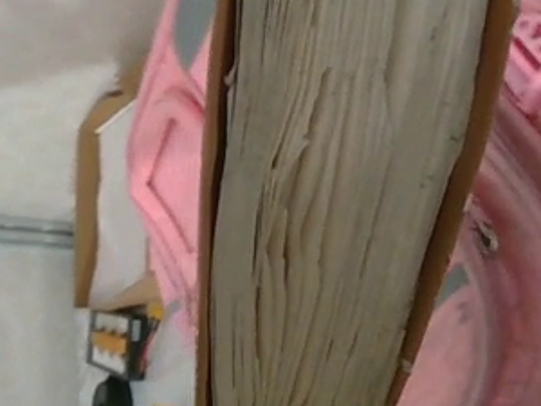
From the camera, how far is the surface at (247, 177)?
0.062 m
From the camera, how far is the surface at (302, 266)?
0.064 m
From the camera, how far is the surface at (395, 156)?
0.062 m
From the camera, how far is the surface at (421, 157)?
0.062 m
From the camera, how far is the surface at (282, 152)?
0.062 m
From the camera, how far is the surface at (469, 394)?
0.266 m
